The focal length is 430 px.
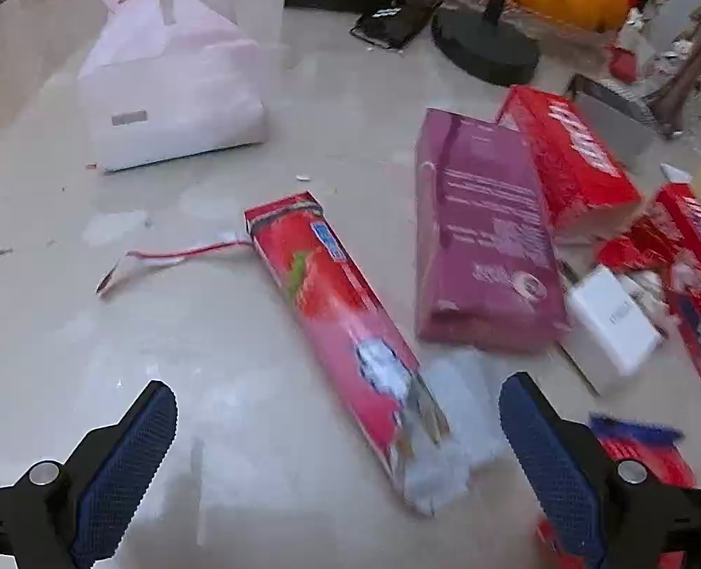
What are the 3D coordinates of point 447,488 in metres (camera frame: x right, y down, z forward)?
(0.031, 0.066, 0.127)

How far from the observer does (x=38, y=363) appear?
133mm

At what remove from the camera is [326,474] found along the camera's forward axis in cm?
13.5

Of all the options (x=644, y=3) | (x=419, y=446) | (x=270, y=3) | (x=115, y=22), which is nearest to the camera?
(x=419, y=446)

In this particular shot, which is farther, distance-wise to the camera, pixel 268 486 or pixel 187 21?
pixel 187 21

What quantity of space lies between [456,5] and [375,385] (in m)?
0.391

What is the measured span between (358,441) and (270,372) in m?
0.040

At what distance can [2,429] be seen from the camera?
115 mm

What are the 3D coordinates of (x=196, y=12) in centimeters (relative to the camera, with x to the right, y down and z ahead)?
(-7.1, -12.6, 16.3)

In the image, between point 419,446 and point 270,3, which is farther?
point 270,3

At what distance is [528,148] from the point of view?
211 millimetres

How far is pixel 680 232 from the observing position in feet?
0.609

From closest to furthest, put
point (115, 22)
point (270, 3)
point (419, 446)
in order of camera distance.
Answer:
point (419, 446) < point (115, 22) < point (270, 3)

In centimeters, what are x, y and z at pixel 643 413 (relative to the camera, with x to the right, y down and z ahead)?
(13.9, 6.2, 16.5)

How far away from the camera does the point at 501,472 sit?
0.144 metres

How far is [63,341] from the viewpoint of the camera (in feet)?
0.460

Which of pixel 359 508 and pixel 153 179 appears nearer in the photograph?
pixel 359 508

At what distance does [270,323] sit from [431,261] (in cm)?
6.6

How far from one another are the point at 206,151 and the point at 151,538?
0.177m

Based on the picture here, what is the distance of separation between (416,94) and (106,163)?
20.0cm

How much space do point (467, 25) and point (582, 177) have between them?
214 millimetres

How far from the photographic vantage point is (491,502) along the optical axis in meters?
0.137

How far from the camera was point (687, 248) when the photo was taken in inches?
7.18
